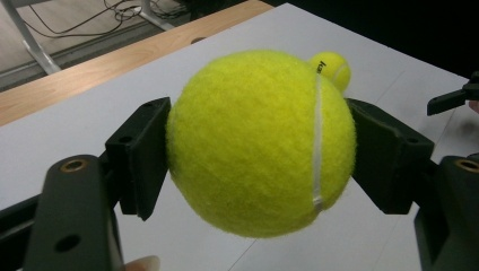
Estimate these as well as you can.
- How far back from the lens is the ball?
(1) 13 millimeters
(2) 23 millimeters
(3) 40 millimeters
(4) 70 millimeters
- 4
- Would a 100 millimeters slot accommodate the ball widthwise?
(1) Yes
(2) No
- 1
